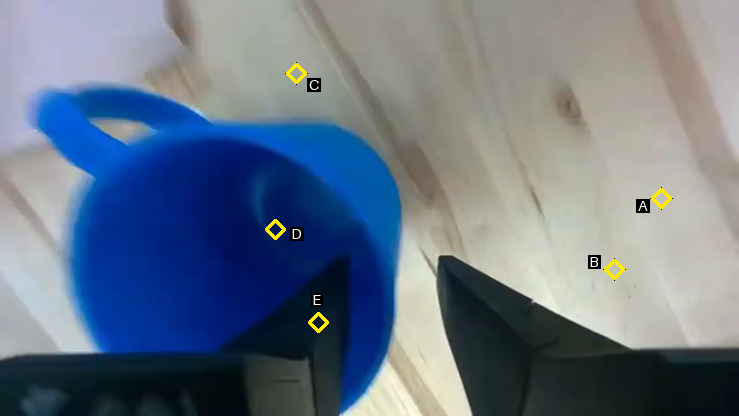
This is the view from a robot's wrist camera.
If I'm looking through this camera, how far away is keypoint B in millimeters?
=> The range from the camera to keypoint B is 167 mm.
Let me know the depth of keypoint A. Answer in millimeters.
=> From the viewpoint of this photo, keypoint A is 157 mm away.
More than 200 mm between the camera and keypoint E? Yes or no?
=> No.
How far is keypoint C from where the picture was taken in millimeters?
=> The distance between the camera and keypoint C comes out to 166 mm.
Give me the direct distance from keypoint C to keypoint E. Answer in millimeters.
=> Keypoint C and keypoint E sit about 129 mm from each other.
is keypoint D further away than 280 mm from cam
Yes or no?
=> No.
